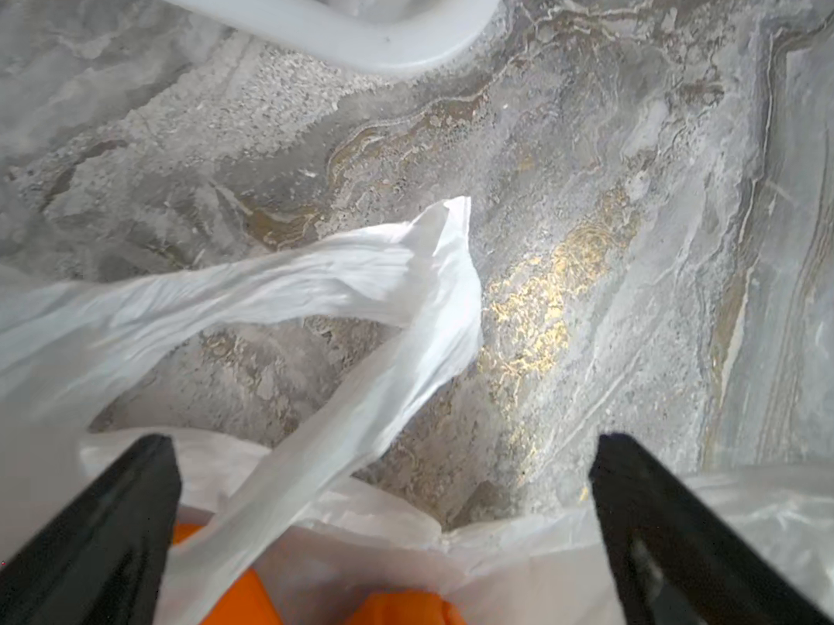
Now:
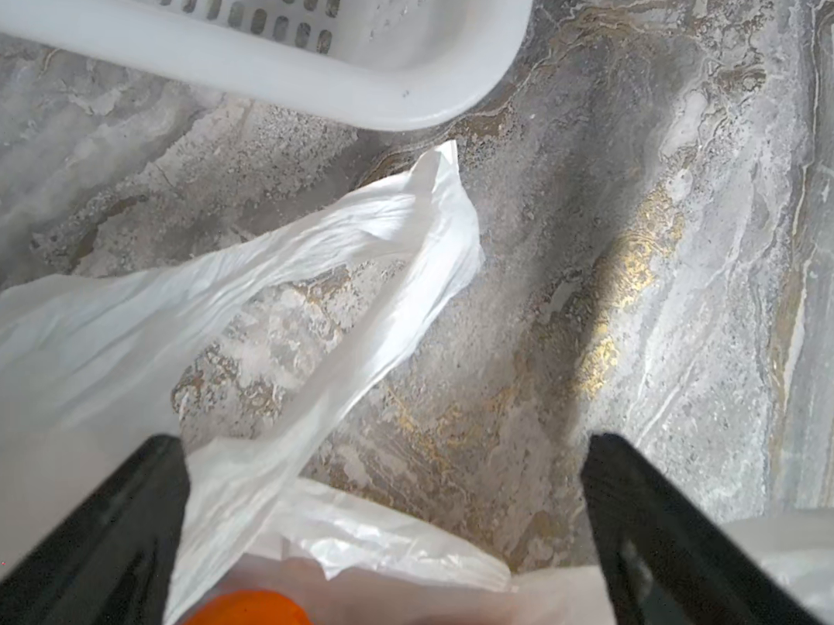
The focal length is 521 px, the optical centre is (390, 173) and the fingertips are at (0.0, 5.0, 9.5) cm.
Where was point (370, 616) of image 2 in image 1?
[306, 568]
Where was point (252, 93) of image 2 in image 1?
[243, 29]
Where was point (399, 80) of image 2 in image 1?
[381, 30]
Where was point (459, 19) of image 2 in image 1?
out of view
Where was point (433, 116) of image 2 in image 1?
[411, 65]
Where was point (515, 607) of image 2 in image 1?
[452, 568]
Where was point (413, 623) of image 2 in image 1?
[349, 575]
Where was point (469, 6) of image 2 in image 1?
out of view
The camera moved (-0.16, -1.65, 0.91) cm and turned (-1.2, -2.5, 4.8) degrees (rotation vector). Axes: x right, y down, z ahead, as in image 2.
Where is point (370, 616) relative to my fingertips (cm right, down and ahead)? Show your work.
Same point in image 1: (306, 568)
Lens distortion: small
With the camera's turn undone = (306, 568) rotated by (1.2, 2.5, -4.8) degrees = (362, 554)
Shift in y = 554 - 616 = -62 px
Pixels from centre = 554 - 173 = 381 px
Depth = (focal length × move down - pixels from centre × move ahead) / shift = (521 × (-1.65) - 381 × 0.91) / (-62) = (-859.65 - 346.71) / (-62) = -1206.36 / (-62) = 19.5 cm
Right of the camera ≈ -0.7 cm
Down from the camera ≈ 15.6 cm
From the fingertips = (right, down, depth) - fingertips = (-0.7, 15.6, 19.5) - (0.0, 5.0, 9.5) = (-0.7, 10.6, 10.0) cm
Is that point where the fingertips would close? no
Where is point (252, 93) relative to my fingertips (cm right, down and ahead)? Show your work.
Same point in image 1: (243, 29)
Lens distortion: small
With the camera's turn undone = (243, 29) rotated by (1.2, 2.5, -4.8) degrees = (255, 31)
Shift in y = 31 - 93 = -62 px
Pixels from centre = 31 - 173 = -142 px
Depth = (focal length × move down - pixels from centre × move ahead) / shift = (521 × (-1.65) - (-142) × 0.91) / (-62) = (-859.65 - (-129.22)) / (-62) = -730.43 / (-62) = 11.8 cm
Right of the camera = (x - centre x) × depth / focal length = (252 - 390) × 11.8 / 521 = -3.1 cm
Down from the camera = (y - centre y) × depth / focal length = (93 - 173) × 11.8 / 521 = -1.8 cm
From the fingertips = (right, down, depth) - fingertips = (-3.1, -1.8, 11.8) - (0.0, 5.0, 9.5) = (-3.1, -6.8, 2.3) cm
Is that point where the fingertips would close? no
